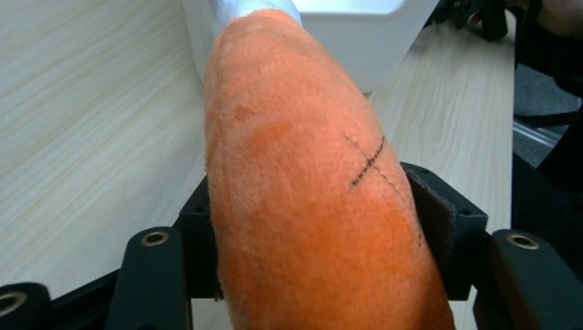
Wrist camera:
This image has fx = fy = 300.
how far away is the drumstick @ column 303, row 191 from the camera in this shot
5.8 cm.

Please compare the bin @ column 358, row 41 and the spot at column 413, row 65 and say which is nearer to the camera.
The bin @ column 358, row 41.

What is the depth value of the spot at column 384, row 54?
22.2 cm.

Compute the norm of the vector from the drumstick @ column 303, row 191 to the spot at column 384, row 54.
19.8 cm.

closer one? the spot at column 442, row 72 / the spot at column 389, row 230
The spot at column 389, row 230.

